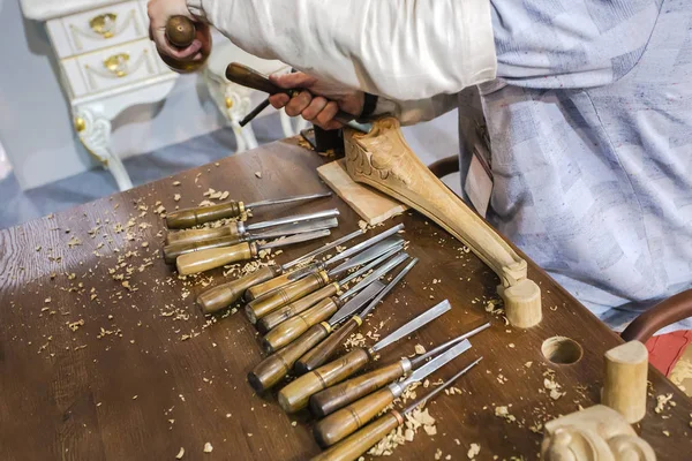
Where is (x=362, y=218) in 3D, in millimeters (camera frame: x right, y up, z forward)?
(29, 21, 1006)

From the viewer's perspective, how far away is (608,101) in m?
0.84

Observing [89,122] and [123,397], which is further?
[89,122]

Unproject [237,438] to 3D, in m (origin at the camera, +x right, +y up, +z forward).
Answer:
(-0.13, -0.25, 0.68)

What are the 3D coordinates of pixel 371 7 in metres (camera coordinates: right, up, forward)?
(0.03, 0.29, 0.75)

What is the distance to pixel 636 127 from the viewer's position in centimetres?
86

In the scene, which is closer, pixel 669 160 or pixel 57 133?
pixel 669 160

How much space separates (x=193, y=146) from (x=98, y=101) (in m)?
0.68

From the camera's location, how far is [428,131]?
2.78 meters

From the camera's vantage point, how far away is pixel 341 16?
0.75 metres

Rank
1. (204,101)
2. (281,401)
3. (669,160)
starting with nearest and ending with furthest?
1. (281,401)
2. (669,160)
3. (204,101)

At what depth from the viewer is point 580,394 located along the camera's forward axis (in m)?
0.68

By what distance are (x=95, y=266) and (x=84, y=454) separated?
1.23ft

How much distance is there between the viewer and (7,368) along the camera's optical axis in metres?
0.82

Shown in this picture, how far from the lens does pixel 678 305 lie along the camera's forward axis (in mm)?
789

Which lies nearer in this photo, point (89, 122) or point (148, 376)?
point (148, 376)

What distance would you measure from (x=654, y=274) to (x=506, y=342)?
39 centimetres

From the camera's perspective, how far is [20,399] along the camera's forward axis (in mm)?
772

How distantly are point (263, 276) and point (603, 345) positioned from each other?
48 centimetres

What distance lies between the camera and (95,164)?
2793mm

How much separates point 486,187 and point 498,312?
0.34 metres

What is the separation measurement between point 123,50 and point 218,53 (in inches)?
15.2

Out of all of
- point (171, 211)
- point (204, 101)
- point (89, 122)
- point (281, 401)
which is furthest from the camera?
point (204, 101)
